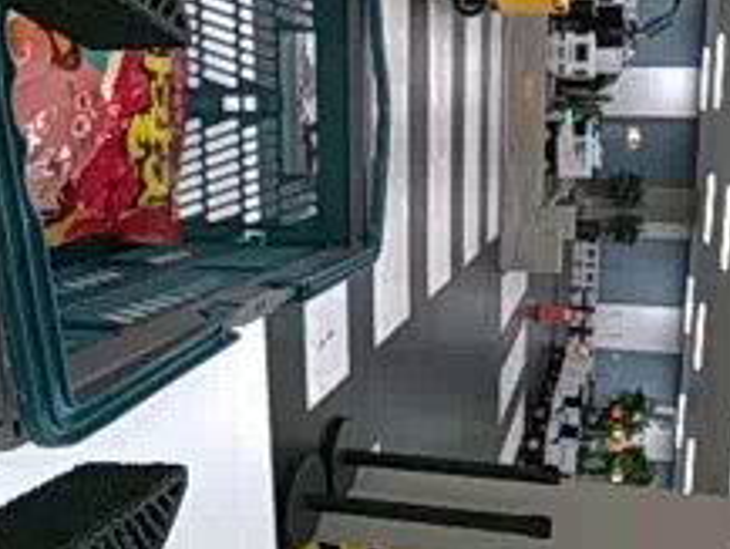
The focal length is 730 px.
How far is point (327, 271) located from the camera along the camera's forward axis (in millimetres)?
402

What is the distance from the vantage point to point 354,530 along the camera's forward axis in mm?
2709

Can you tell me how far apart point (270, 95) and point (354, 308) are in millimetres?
2619

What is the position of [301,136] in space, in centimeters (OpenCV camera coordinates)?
(-4.0, -8.9, 47.9)

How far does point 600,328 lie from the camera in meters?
12.985

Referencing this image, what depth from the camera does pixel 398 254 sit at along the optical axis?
359.8 centimetres

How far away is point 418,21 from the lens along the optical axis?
3.705 metres

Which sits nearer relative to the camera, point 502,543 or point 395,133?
point 502,543

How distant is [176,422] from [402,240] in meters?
3.099

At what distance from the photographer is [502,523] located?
235.8 cm

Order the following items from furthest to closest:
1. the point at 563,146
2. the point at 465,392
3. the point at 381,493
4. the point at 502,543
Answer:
the point at 563,146
the point at 465,392
the point at 381,493
the point at 502,543

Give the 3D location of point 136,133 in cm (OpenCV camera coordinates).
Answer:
(-11.4, -7.2, 38.4)

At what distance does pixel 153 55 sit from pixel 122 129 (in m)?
0.045

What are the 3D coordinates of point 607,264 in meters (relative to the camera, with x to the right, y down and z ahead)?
(4.439, -0.182, 12.921)

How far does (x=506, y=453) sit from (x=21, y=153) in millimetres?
7812

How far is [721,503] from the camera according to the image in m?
2.800

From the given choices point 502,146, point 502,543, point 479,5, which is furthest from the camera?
point 502,146

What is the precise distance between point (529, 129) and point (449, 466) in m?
4.928

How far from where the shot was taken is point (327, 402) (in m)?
2.884

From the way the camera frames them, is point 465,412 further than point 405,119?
Yes

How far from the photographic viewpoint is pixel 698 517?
271.8 centimetres

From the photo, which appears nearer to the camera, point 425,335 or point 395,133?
point 395,133

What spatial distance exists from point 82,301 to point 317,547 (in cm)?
250.4
